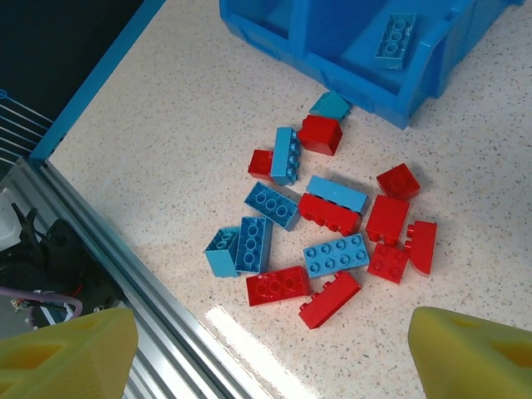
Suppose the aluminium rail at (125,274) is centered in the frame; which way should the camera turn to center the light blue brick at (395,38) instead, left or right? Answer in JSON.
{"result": "right"}
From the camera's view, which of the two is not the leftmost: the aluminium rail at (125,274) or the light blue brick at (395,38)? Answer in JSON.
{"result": "the light blue brick"}
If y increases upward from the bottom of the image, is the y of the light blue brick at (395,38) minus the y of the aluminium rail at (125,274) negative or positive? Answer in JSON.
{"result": "positive"}
